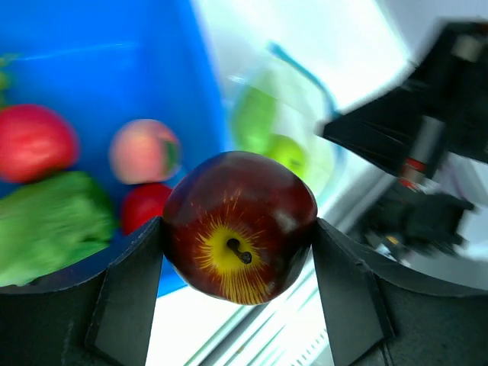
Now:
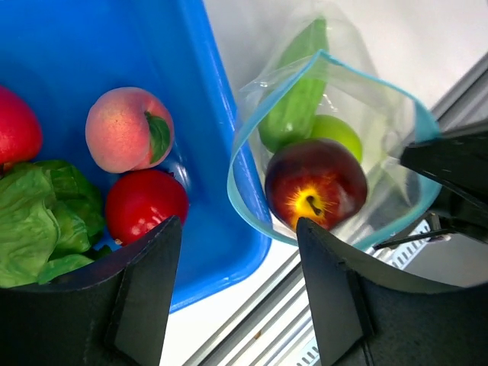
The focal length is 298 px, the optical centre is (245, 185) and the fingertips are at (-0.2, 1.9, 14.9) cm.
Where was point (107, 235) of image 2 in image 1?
[119, 234]
